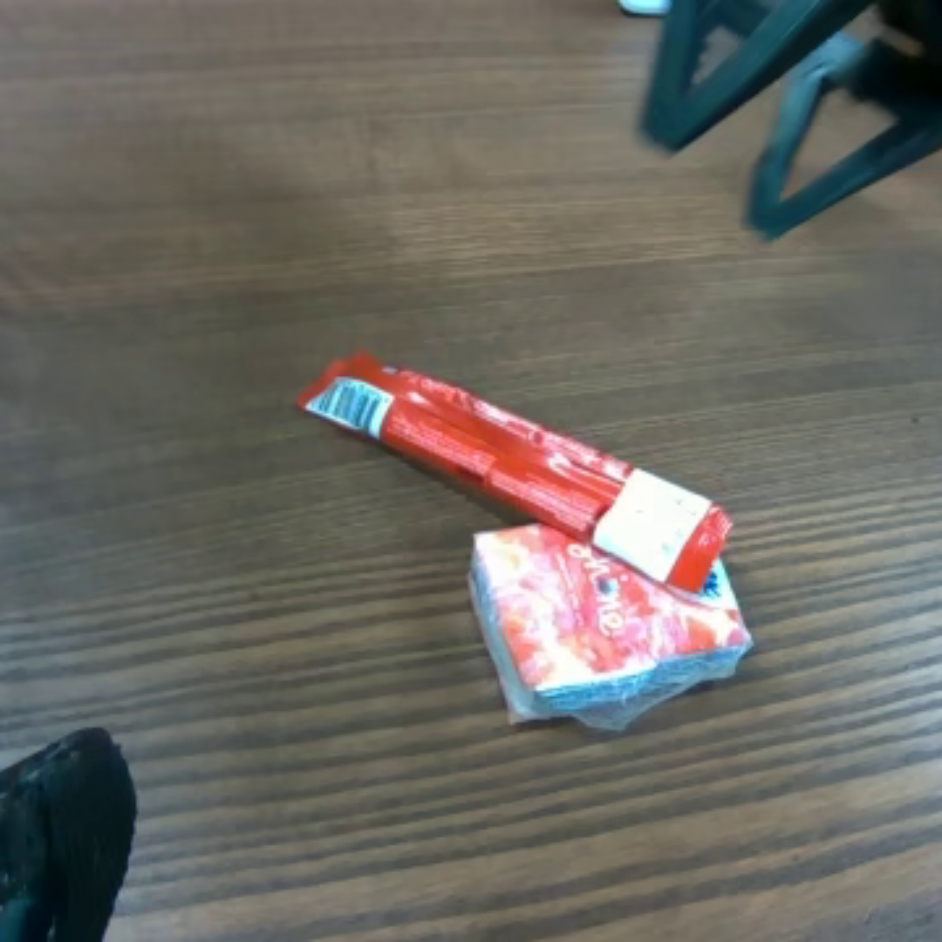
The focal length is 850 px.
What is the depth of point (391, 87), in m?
0.399
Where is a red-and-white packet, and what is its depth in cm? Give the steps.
Position in the image: (613, 506)
Edge pixels: (498, 497), (533, 424)
Size in pixels = sqrt((533 - 498)^2 + (497 - 424)^2) = 81 px
Real size ≈ 2.5 cm
Distance from the camera = focal length * real size / size in pixels = 850 * 2.5 / 81 = 26.2 cm
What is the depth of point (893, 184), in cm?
42.9
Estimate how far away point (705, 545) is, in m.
0.247
